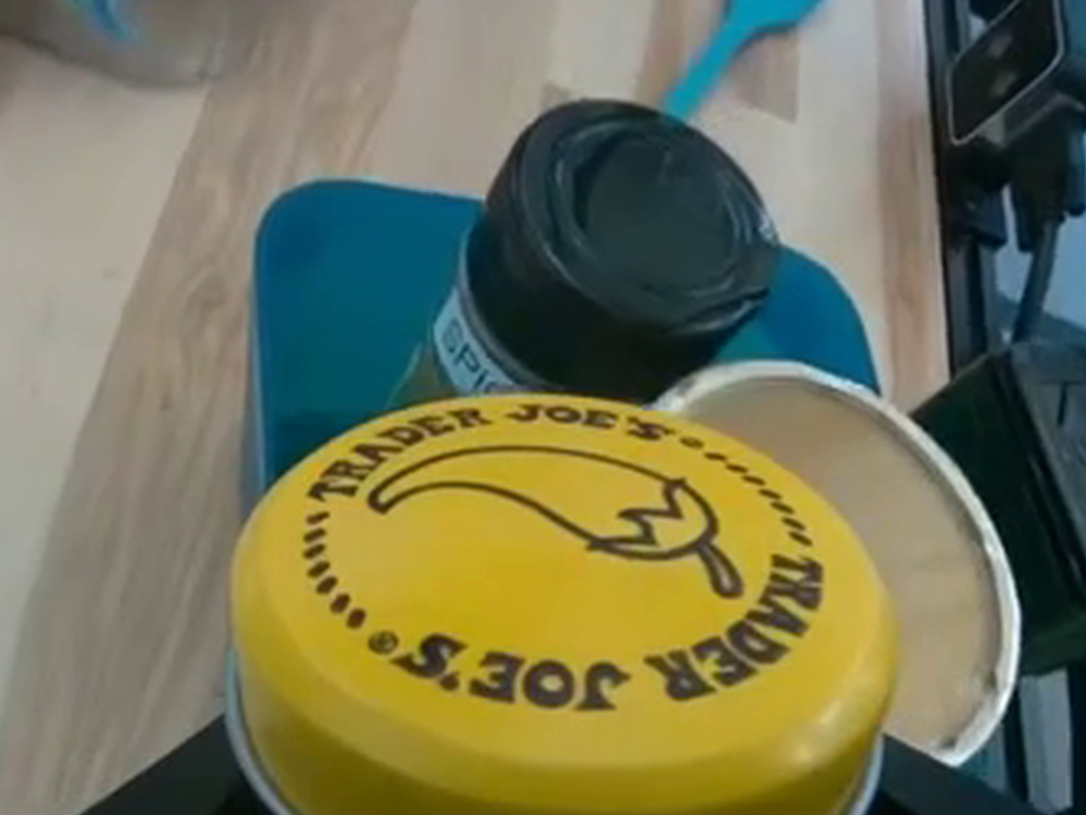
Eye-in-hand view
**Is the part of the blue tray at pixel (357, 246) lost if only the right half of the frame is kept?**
Yes

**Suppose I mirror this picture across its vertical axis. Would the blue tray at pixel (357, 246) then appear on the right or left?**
Right

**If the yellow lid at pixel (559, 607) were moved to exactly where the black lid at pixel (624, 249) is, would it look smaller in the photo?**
Yes

